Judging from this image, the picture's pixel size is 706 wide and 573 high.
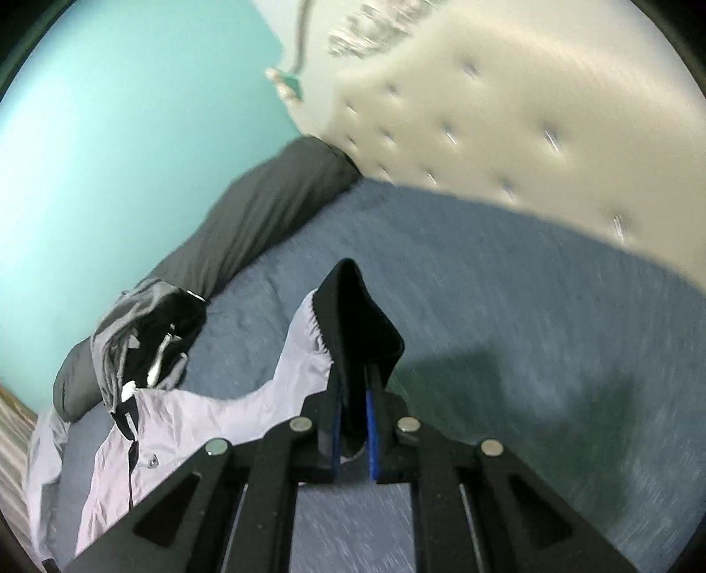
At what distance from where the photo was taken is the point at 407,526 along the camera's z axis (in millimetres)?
180

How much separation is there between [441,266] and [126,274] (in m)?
1.240

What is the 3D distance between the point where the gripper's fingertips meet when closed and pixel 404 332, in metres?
0.223

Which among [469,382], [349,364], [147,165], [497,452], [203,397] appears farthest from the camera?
[147,165]

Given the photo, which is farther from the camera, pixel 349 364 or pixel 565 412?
pixel 565 412

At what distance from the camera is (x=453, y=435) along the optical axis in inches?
8.66

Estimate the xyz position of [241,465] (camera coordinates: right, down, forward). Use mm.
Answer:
(-31, 48, 63)

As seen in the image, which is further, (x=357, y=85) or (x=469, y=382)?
(x=357, y=85)

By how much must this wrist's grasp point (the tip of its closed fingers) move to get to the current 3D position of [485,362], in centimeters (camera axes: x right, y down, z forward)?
(14.0, 3.0, 12.0)

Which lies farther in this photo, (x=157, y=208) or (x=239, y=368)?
(x=157, y=208)

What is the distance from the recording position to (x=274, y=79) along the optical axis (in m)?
0.728

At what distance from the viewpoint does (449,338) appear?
295mm

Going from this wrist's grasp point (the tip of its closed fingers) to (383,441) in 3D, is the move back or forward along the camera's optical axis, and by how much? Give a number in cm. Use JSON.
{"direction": "back", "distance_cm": 5.6}

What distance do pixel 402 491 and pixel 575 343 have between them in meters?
0.224

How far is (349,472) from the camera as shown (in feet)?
0.810

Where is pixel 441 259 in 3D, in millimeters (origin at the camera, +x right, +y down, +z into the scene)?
(137, -58, 384)

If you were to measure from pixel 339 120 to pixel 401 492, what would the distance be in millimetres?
825

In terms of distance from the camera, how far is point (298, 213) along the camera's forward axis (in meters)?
0.781

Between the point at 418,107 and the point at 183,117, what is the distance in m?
0.880

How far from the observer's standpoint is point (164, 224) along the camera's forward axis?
0.892m

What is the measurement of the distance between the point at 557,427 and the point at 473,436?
82 mm

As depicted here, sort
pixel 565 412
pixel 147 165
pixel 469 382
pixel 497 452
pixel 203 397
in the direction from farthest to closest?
pixel 147 165, pixel 203 397, pixel 469 382, pixel 565 412, pixel 497 452

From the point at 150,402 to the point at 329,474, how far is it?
2.088 feet

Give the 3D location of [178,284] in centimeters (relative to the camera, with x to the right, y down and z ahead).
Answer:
(-56.9, -4.7, 77.0)

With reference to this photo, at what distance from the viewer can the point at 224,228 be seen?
0.767 m

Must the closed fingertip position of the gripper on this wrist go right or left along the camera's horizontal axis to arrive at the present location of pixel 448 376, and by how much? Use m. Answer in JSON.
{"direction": "right", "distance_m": 0.104}

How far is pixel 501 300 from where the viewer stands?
280 millimetres
